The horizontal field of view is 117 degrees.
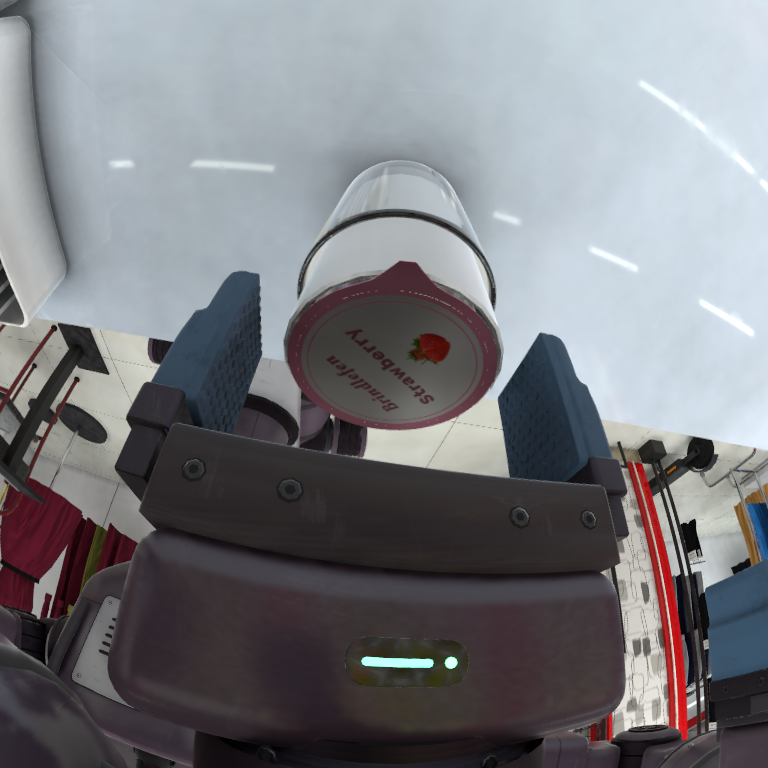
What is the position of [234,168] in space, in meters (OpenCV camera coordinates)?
(-0.088, -0.127, 0.184)

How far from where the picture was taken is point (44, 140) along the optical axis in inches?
5.74

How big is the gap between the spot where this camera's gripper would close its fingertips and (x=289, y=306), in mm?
156

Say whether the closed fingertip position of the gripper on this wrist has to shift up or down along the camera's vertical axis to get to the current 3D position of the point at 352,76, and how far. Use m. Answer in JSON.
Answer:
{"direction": "up", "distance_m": 0.141}

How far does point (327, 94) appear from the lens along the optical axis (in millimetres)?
153

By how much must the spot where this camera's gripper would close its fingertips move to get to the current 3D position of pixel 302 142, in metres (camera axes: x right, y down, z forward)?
(-0.048, -0.118, 0.043)

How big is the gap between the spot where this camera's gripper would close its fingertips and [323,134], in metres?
0.13

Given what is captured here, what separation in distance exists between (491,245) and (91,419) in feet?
8.57

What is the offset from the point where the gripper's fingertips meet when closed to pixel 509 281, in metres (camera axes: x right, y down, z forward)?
(0.080, -0.054, 0.105)

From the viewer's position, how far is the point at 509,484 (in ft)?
0.23

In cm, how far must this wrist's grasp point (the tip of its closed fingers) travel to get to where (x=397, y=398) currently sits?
2.0

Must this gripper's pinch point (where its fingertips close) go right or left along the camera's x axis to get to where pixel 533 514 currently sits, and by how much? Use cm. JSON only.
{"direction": "right", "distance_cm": 2.6}

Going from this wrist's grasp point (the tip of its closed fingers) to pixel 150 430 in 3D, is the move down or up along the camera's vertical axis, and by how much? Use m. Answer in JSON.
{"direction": "down", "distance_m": 0.025}

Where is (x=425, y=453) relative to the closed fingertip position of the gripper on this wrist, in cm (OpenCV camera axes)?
(21.2, 37.6, 179.1)

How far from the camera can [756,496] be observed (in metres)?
1.88

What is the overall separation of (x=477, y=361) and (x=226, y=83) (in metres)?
0.19

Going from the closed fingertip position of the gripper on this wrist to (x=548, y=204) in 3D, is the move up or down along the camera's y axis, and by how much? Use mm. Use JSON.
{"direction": "up", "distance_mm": 92}

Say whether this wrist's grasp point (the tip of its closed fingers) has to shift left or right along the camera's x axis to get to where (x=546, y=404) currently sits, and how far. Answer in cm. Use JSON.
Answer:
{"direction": "right", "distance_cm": 4.7}

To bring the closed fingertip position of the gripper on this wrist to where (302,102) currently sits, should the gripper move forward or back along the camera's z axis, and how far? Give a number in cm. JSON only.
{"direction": "forward", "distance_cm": 2.6}

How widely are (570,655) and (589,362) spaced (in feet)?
0.93
